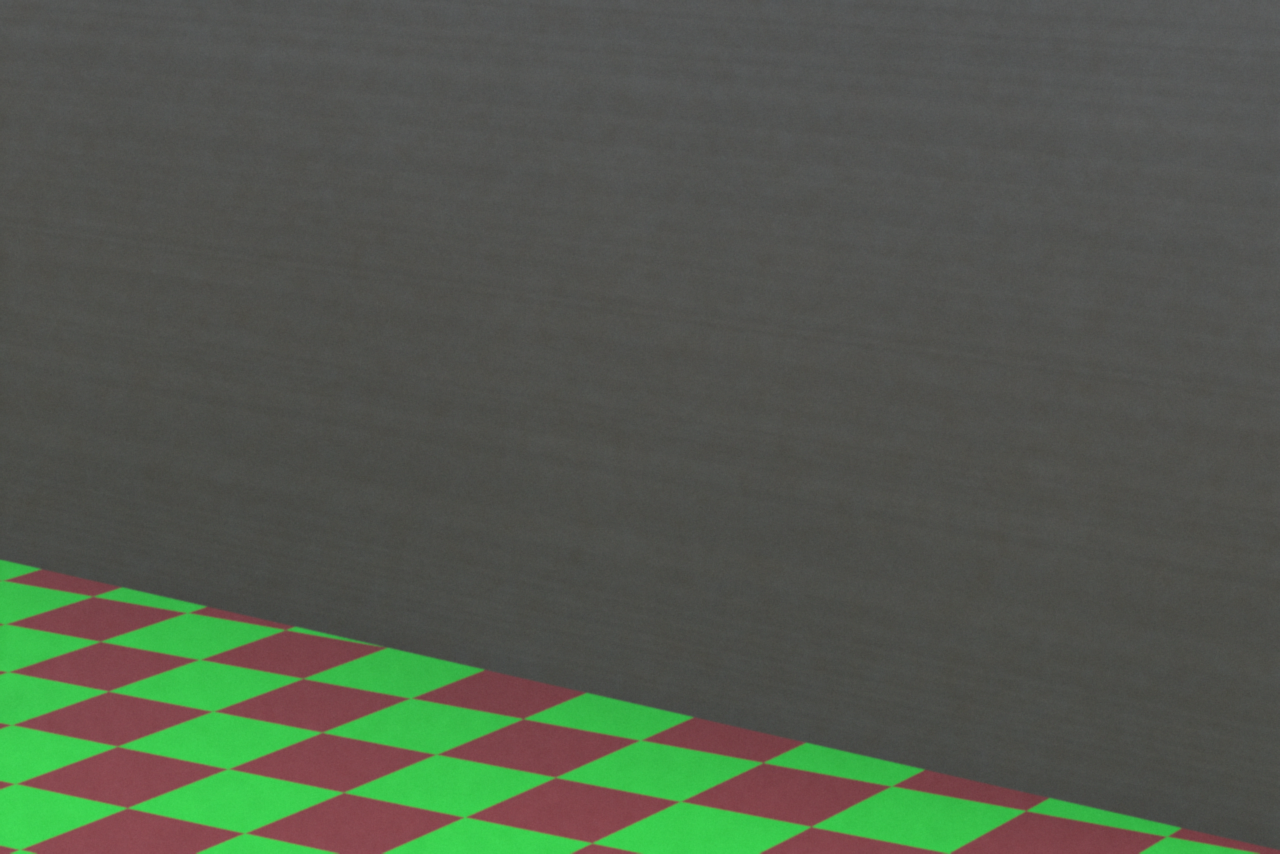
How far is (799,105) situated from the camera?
403 mm

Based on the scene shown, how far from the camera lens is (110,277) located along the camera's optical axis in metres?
0.485

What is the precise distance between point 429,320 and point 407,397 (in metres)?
0.011

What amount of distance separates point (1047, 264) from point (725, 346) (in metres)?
0.046

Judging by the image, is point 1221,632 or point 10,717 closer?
point 1221,632

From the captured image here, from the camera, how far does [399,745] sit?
0.420m

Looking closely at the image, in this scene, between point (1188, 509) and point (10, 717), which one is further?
point (10, 717)

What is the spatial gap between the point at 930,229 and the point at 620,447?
0.054m

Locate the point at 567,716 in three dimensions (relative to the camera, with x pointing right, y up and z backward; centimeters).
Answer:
(-0.9, -3.4, -43.0)

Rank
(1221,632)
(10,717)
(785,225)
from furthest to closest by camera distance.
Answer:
(10,717), (785,225), (1221,632)

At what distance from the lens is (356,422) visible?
45.8cm

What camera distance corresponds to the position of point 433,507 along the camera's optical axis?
452 mm

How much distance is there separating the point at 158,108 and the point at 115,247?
2.1cm

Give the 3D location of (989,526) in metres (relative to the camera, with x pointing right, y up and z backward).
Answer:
(0.038, -0.011, -0.396)

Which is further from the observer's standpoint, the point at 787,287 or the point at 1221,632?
the point at 787,287

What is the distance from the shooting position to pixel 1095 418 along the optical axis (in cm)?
38.4

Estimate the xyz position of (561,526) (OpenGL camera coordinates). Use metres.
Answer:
(-0.009, -0.012, -0.438)

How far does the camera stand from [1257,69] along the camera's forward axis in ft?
1.195

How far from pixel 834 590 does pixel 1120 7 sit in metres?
0.077

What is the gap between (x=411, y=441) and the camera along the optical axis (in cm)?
45.3

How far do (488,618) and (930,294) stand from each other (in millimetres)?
82

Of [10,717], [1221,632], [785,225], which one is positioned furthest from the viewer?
[10,717]

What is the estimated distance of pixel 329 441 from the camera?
462 millimetres
